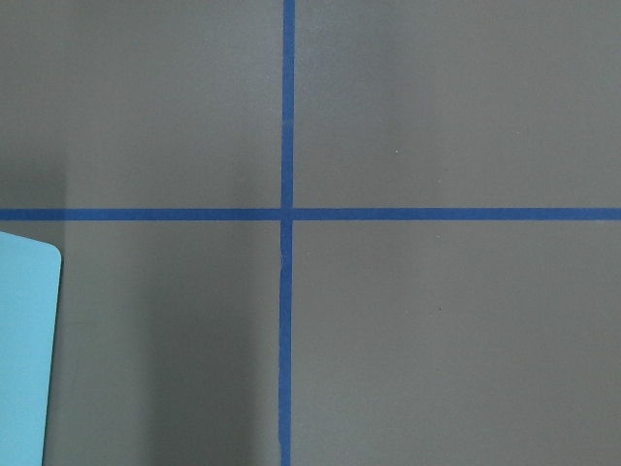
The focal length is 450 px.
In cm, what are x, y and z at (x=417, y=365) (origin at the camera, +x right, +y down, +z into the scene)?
(8.7, 11.0, 36.5)

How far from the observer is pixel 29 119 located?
1.270 feet

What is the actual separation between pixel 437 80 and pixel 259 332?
0.858 ft

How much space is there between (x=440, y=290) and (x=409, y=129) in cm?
13.8

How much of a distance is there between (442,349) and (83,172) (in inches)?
13.24

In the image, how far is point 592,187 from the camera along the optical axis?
1.230 ft

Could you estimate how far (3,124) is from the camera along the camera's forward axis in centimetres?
38.7

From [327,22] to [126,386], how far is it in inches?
13.85

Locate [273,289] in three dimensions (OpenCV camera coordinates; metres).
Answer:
(-0.031, 0.049, 0.372)

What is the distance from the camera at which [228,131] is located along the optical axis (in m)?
0.383

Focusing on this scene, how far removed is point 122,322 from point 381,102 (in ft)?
0.939

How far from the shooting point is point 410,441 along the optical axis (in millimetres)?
361

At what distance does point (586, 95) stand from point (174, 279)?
1.256 ft

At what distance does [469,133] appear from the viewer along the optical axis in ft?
1.247

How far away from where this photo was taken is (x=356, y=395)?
36.4 cm

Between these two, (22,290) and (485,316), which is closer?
(22,290)

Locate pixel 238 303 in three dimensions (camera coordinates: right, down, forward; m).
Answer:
(-0.060, 0.060, 0.371)

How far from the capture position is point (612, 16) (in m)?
0.387

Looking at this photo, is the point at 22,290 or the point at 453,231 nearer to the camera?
the point at 22,290

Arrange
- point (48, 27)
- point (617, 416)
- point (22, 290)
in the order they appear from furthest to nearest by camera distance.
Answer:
1. point (48, 27)
2. point (617, 416)
3. point (22, 290)

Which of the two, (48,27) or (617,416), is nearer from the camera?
(617,416)

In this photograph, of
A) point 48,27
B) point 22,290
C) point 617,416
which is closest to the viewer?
point 22,290

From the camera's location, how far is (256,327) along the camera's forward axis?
369 millimetres
